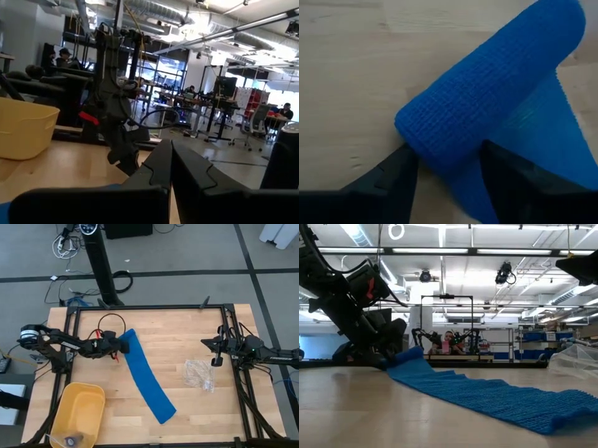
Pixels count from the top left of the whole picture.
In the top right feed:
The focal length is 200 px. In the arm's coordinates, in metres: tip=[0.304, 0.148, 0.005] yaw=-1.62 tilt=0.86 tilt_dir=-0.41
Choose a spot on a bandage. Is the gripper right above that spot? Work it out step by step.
Bandage: pixel (491, 99)
Going straight down, the gripper lands at: (448, 148)
Offset right in the picture ~ 0.009 m
Offset up in the picture ~ 0.017 m
Picture right, in the arm's axes = (cos(yaw), sin(yaw)) = (cos(-1.62), sin(-1.62)) = (-0.049, -0.999)
Picture up, in the arm's axes = (-sin(yaw), cos(yaw)) = (0.999, -0.049)
Move = offset right * picture right + offset up * picture up = 0.009 * (-0.049, -0.999) + 0.017 * (0.999, -0.049) = (0.017, -0.010) m
Target = tip + move = (0.304, 0.148) + (0.017, -0.010) = (0.321, 0.138) m
Length of the move = sqrt(0.017**2 + (-0.010)**2) = 0.01972 m
Lined up (within 0.02 m)? 0.01972 < 0.02, so yes
